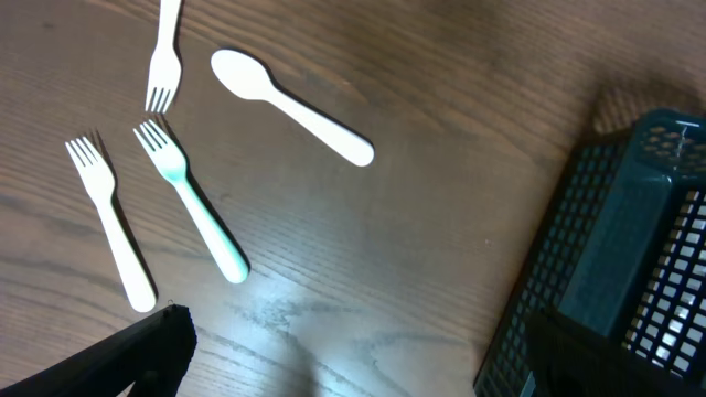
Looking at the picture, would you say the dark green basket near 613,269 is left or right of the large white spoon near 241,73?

right

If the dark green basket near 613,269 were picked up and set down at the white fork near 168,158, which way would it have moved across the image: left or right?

left

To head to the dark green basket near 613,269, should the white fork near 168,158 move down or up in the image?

down

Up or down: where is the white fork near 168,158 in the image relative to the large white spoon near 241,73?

down

